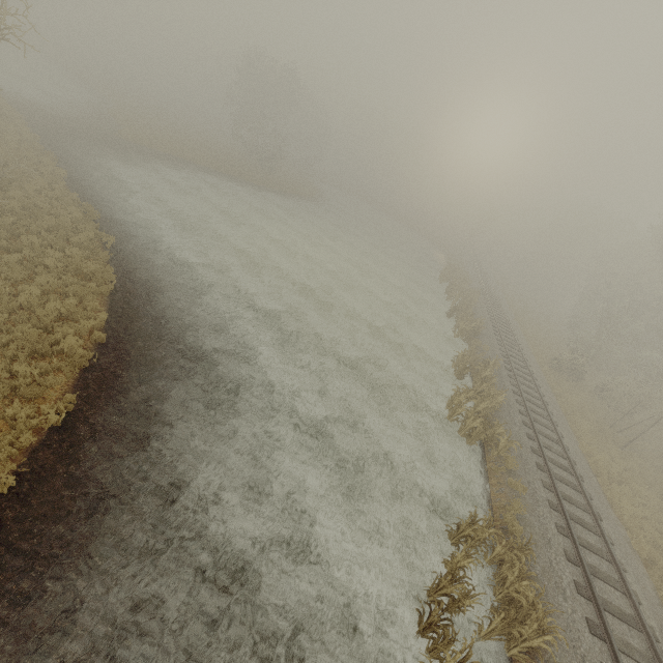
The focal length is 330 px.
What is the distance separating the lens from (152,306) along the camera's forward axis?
44.0 ft

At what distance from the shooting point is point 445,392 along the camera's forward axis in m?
18.1

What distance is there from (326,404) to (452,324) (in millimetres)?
18008

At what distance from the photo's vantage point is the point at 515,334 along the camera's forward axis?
29.6 metres

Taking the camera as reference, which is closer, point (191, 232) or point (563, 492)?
point (563, 492)

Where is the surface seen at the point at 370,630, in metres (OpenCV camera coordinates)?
(0.89, 6.87, 7.62)

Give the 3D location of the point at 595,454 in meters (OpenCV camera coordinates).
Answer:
(14.13, 6.58, 17.77)

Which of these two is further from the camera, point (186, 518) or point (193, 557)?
point (186, 518)

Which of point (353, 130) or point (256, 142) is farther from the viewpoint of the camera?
point (353, 130)

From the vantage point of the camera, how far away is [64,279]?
39.7ft

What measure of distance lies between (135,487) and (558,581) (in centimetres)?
1219

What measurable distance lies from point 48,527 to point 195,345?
22.7ft

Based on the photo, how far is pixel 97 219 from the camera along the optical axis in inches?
674

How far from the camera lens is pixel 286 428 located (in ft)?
37.1

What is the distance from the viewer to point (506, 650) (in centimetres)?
833

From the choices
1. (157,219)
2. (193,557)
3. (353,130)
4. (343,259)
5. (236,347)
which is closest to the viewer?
(193,557)

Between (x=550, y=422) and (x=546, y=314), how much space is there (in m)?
33.8

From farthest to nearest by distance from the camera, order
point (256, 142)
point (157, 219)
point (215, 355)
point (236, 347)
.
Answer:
1. point (256, 142)
2. point (157, 219)
3. point (236, 347)
4. point (215, 355)

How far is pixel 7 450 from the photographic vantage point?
7.12 meters
